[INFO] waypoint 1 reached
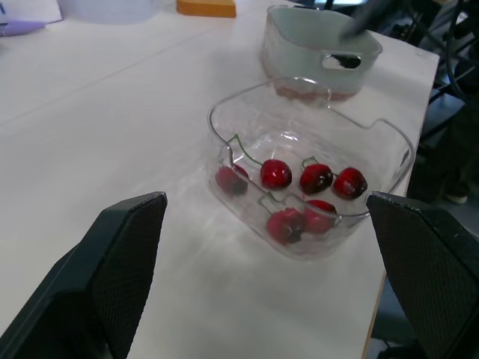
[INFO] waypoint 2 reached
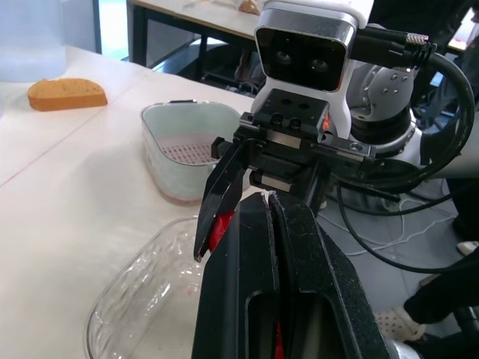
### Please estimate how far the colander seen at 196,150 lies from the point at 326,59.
33.8 centimetres

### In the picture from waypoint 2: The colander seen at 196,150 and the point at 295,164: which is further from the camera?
the colander seen at 196,150

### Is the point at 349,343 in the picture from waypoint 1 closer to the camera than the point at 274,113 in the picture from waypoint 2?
nope

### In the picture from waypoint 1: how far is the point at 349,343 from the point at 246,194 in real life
13.7 centimetres

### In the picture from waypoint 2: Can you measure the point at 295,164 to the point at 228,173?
4.0 centimetres

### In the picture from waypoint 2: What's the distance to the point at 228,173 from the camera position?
15.5 centimetres

